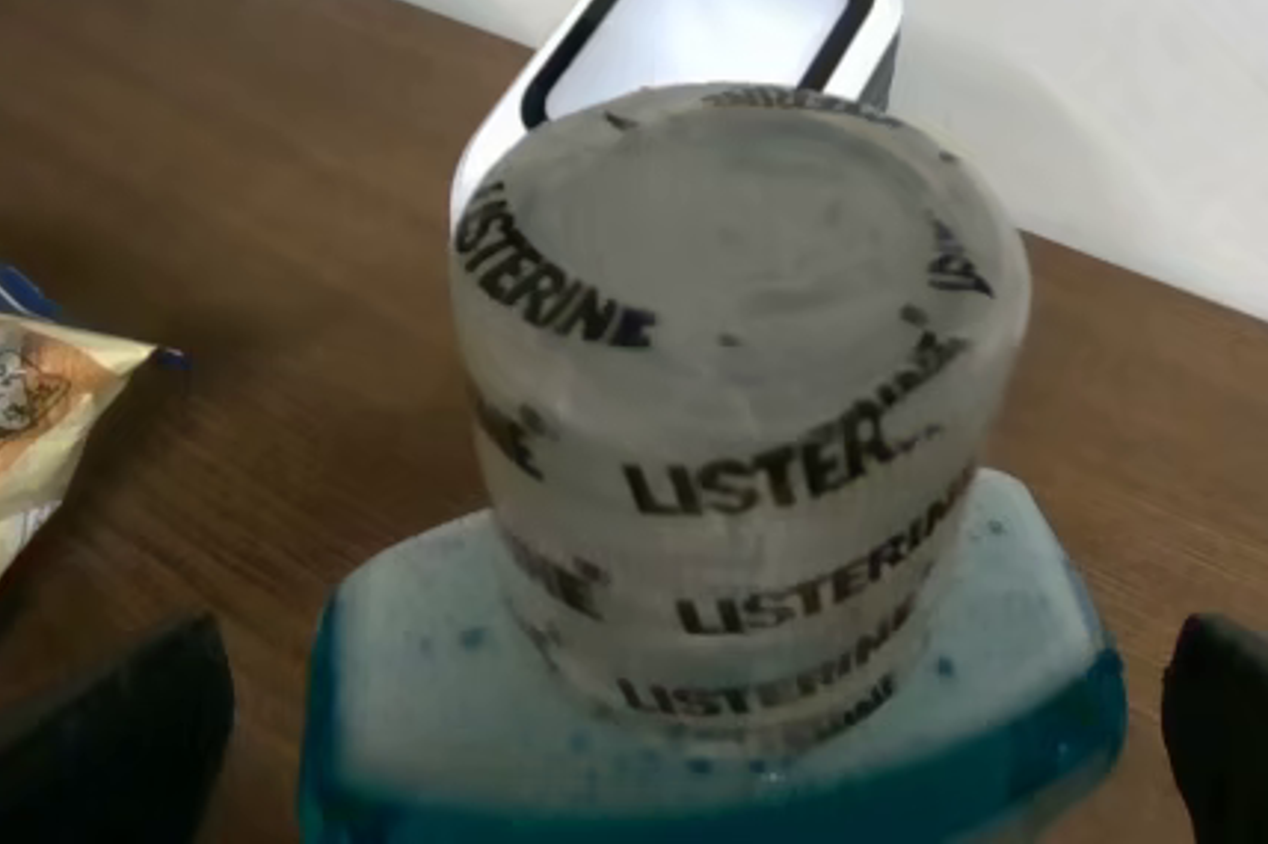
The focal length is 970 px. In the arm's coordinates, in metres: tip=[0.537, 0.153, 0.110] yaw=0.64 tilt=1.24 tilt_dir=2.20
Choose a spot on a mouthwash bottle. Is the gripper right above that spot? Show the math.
Mouthwash bottle: at (733, 374)
Spot straight below the gripper: (691, 660)
Offset right in the image ≈ 0.001 m
Offset up in the image ≈ -0.014 m (measured parallel to the ground, though from here the point appears above the landing spot)
Image right, in the arm's axes = (cos(yaw), sin(yaw)) = (cos(0.64), sin(0.64)) = (0.802, 0.597)
Image up, in the arm's axes = (-sin(yaw), cos(yaw)) = (-0.597, 0.802)
Move = offset right * image right + offset up * image up = 0.001 * (0.802, 0.597) + (-0.014) * (-0.597, 0.802) = (0.009, -0.011) m
Goal = tip + move = (0.537, 0.153) + (0.009, -0.011) = (0.546, 0.142) m
Distance to move = sqrt(0.009^2 + (-0.011)^2) = 0.014 m
Lined up (within 0.02 m)? 0.014 < 0.02, so yes
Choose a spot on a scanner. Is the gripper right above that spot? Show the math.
Scanner: at (709, 28)
Spot straight below the gripper: (691, 660)
Offset right in the image ≈ 0.004 m
Offset up in the image ≈ 0.200 m
Image right, in the arm's axes = (cos(yaw), sin(yaw)) = (cos(0.64), sin(0.64)) = (0.802, 0.597)
Image up, in the arm's axes = (-sin(yaw), cos(yaw)) = (-0.597, 0.802)
Move = offset right * image right + offset up * image up = 0.004 * (0.802, 0.597) + 0.200 * (-0.597, 0.802) = (-0.116, 0.163) m
Goal = tip + move = (0.537, 0.153) + (-0.116, 0.163) = (0.421, 0.316) m
Distance to move = sqrt((-0.116)^2 + 0.163^2) = 0.200 m
Lined up (within 0.02 m)? 0.200 >= 0.02, so no
